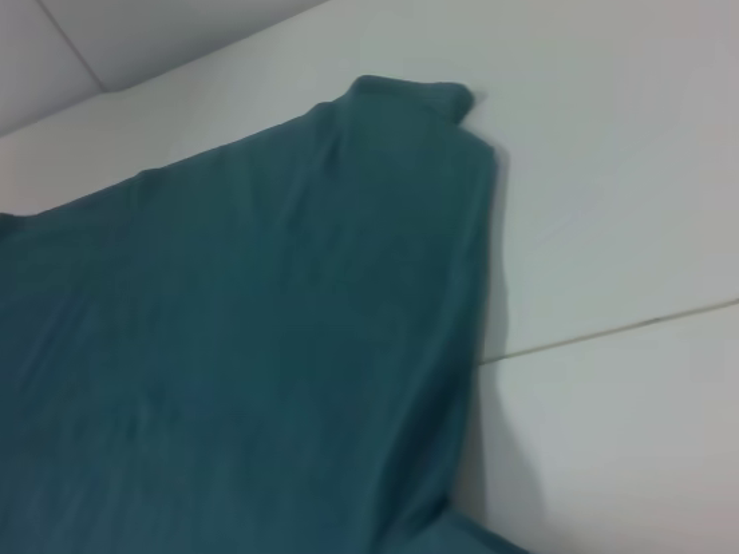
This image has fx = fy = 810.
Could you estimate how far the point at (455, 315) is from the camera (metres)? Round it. 0.45 metres
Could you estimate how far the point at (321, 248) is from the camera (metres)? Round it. 0.56 metres
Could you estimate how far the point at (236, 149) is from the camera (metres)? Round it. 0.72 metres
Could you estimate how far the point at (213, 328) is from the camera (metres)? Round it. 0.54 metres
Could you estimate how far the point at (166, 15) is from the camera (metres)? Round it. 0.94 metres
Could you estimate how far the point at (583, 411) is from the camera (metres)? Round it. 0.37 metres
